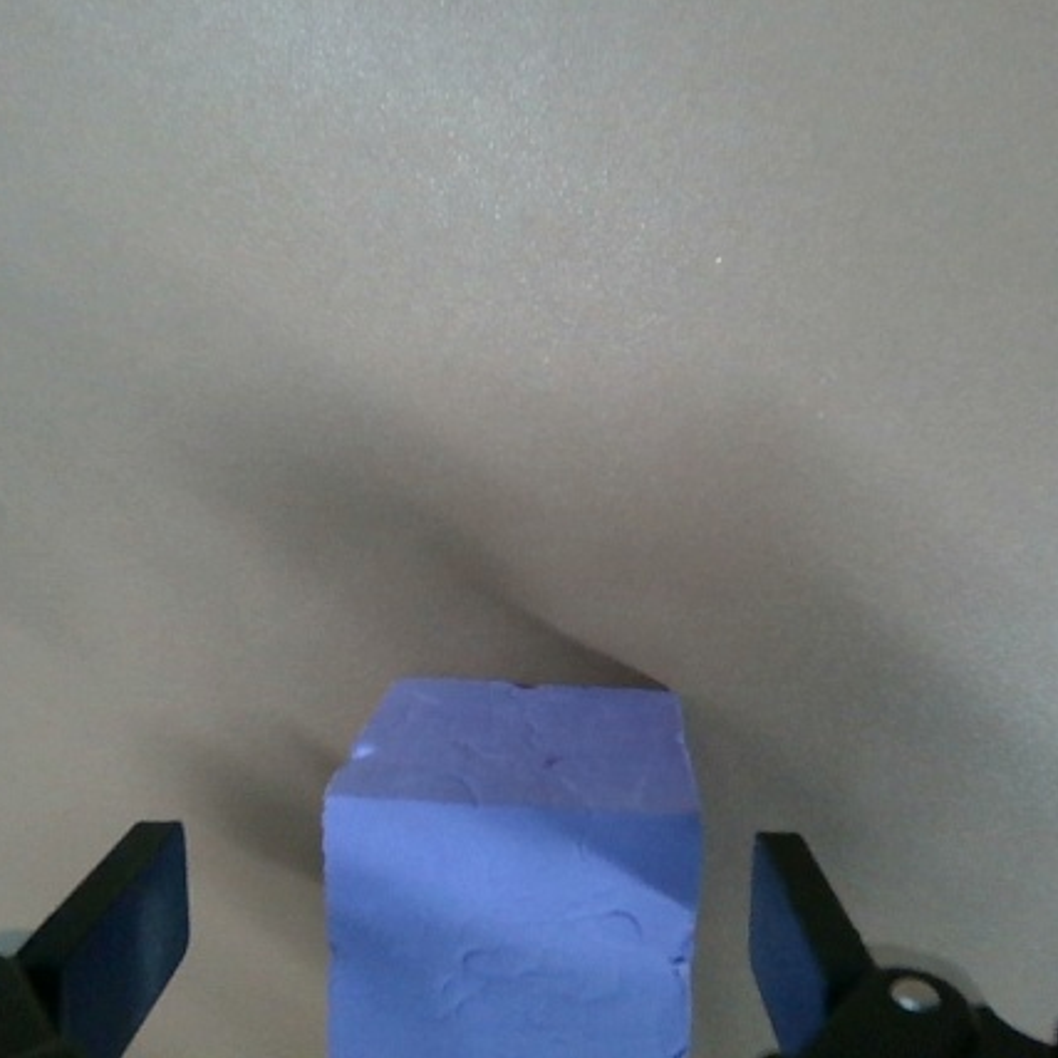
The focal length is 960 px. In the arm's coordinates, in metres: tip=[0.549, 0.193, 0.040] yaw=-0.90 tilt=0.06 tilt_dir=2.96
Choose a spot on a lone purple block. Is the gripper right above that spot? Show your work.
Lone purple block: at (516, 905)
Where the gripper would land: (470, 879)
Error right in the picture ≈ 0.008 m
Error up in the picture ≈ 0.001 m
Picture right, in the arm's axes = (cos(yaw), sin(yaw)) = (cos(-0.90), sin(-0.90)) = (0.622, -0.783)
Picture up, in the arm's axes = (-sin(yaw), cos(yaw)) = (0.783, 0.622)
Move = error right × picture right + error up × picture up = 0.008 × (0.622, -0.783) + 0.001 × (0.783, 0.622) = (0.006, -0.006) m
Target = tip + move = (0.549, 0.193) + (0.006, -0.006) = (0.555, 0.187) m
Length of the move = √(0.006² + (-0.006)²) = 0.008 m
Lined up (within 0.02 m)? 0.008 < 0.02, so yes
